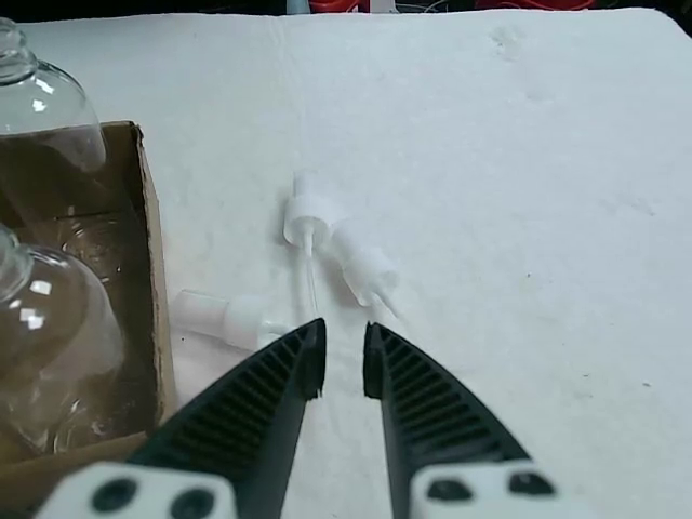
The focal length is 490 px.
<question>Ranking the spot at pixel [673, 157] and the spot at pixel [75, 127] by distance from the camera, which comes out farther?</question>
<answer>The spot at pixel [673, 157]</answer>
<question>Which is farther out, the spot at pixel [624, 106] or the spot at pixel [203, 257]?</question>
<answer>The spot at pixel [624, 106]</answer>
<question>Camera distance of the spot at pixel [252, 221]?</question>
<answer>27 centimetres</answer>
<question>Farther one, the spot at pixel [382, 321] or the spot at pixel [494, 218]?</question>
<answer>The spot at pixel [494, 218]</answer>
